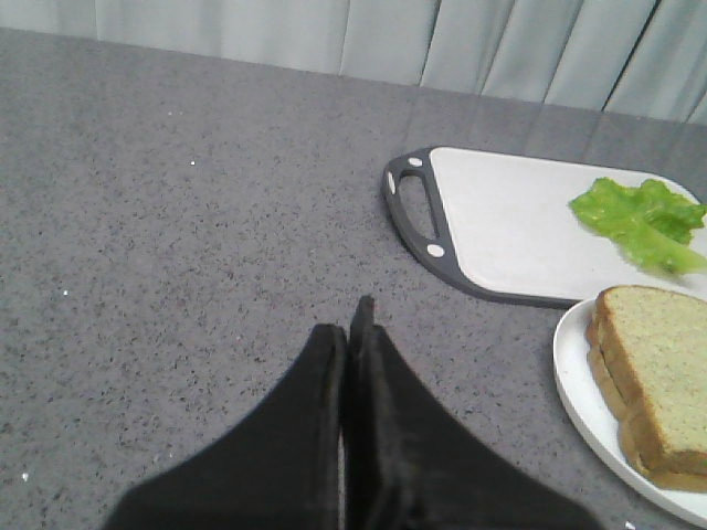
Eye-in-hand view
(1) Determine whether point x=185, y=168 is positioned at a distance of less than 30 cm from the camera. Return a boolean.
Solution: false
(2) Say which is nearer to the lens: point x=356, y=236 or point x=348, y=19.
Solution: point x=356, y=236
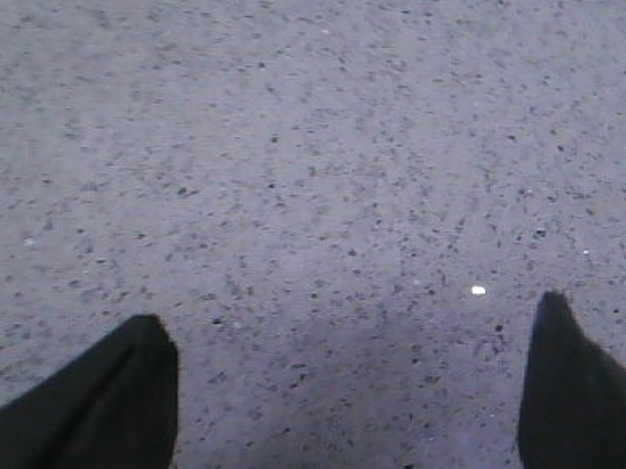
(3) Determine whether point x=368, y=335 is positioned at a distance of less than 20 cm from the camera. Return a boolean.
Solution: false
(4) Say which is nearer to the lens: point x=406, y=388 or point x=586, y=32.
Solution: point x=406, y=388
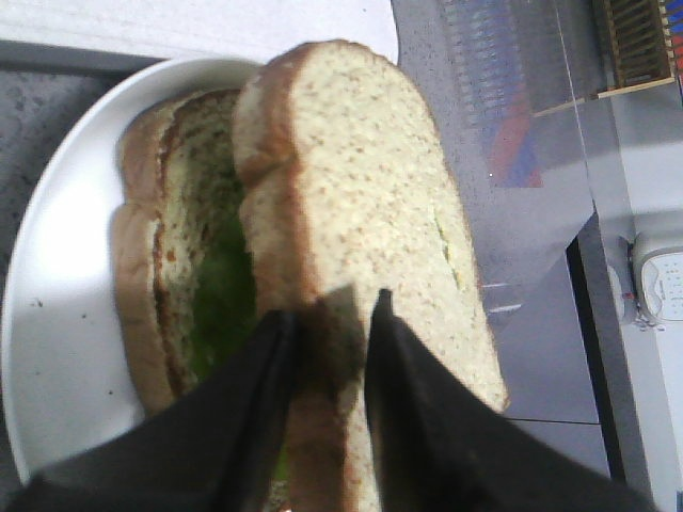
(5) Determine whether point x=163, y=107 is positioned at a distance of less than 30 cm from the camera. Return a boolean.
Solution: true
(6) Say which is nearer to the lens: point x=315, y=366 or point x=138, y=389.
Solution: point x=315, y=366
